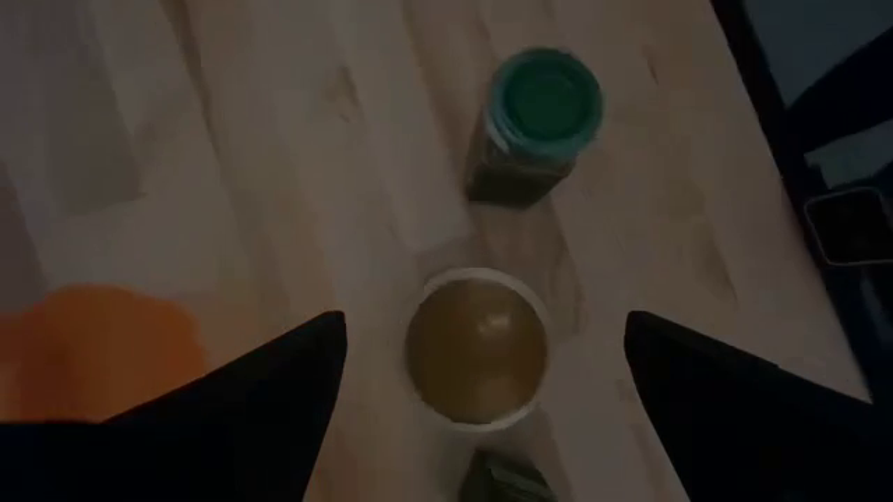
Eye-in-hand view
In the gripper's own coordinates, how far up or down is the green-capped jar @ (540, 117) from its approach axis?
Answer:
1.8in up
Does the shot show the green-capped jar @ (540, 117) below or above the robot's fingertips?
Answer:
above
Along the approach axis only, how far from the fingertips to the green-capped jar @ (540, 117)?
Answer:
~3.2in
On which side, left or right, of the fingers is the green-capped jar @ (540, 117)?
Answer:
right
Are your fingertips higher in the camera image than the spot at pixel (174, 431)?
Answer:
yes
